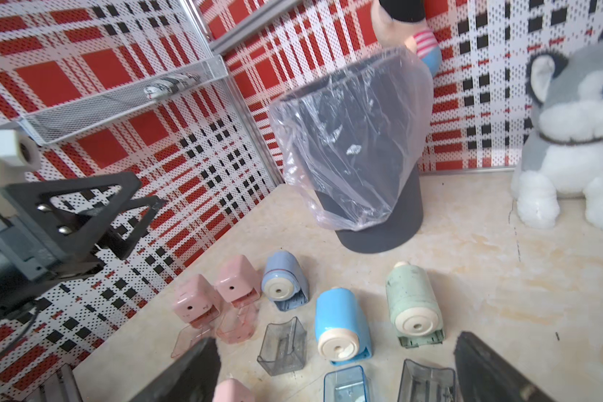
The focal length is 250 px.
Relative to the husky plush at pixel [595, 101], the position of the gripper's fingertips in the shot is lower.
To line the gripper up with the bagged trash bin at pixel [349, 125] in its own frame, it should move 1.7 centimeters right and 4.3 centimeters up.
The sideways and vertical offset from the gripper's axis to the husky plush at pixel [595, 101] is 30.6 centimeters right and 7.1 centimeters up.
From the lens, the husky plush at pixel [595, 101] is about 28.9 centimeters away.
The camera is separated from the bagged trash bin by 31.9 centimeters.
